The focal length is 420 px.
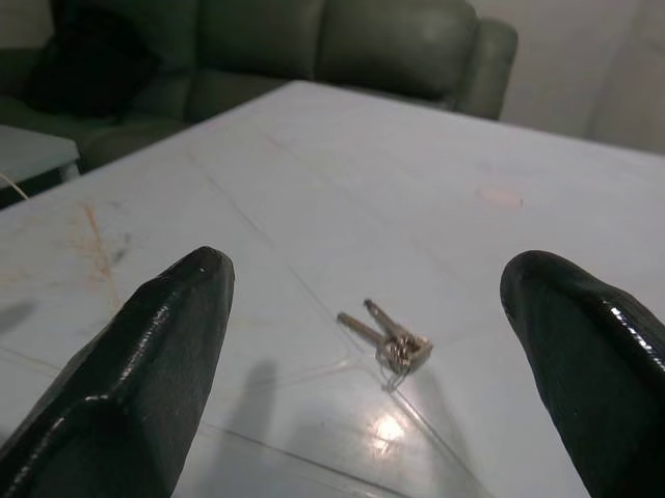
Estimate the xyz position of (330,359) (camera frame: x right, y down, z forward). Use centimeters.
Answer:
(0.0, 6.3, 23.3)

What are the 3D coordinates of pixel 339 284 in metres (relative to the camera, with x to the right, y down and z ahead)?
(0.005, 0.027, 0.291)

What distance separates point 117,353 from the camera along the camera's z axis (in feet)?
0.198

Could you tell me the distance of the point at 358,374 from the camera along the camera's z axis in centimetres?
22.6

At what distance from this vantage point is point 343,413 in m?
0.205

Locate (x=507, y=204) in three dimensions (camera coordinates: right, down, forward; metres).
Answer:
(0.188, -0.043, 0.450)

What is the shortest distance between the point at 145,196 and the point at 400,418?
0.935 ft

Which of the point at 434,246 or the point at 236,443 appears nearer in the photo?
the point at 236,443

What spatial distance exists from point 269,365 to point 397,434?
73 mm

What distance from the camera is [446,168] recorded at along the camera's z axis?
53.1cm

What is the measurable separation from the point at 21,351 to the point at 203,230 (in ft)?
0.478

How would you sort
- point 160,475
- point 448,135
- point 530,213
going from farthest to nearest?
point 448,135, point 530,213, point 160,475

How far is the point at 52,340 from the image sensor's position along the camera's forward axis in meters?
0.221

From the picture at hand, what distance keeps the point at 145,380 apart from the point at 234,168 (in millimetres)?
407

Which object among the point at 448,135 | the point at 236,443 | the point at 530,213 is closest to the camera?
the point at 236,443

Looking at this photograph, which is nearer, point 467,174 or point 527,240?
point 527,240

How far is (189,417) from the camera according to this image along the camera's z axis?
0.076 metres

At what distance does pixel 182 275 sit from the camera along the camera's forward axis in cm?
7.9

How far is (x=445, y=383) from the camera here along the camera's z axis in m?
0.228

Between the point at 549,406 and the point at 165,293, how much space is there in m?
0.077

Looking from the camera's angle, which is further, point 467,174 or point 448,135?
point 448,135

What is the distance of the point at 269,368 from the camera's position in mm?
223

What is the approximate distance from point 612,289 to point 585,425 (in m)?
0.024
